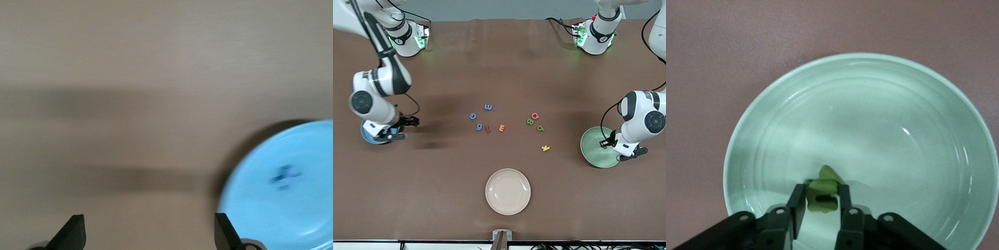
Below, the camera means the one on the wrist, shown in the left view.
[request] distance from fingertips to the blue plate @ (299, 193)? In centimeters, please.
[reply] 19.0 cm
